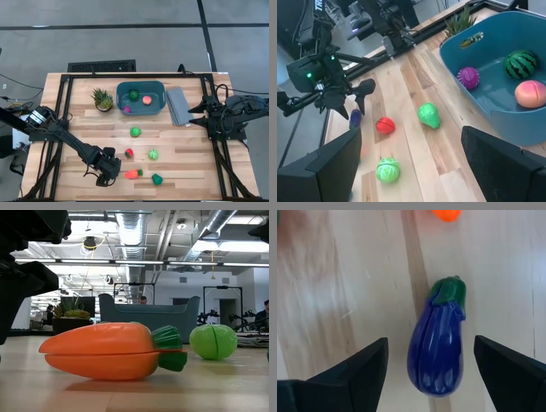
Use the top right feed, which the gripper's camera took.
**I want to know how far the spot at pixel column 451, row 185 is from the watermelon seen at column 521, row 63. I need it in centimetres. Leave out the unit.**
29

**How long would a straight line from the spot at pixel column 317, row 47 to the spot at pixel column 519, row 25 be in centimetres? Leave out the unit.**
47

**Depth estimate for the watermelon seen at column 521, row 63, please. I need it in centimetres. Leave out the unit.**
40

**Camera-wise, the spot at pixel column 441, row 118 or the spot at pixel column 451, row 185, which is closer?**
spot at pixel column 451, row 185

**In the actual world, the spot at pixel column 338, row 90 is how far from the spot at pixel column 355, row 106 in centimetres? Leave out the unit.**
20

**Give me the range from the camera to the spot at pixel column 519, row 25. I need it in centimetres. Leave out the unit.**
42

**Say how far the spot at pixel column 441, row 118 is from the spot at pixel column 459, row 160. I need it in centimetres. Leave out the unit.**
11

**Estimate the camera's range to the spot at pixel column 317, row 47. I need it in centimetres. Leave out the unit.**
42

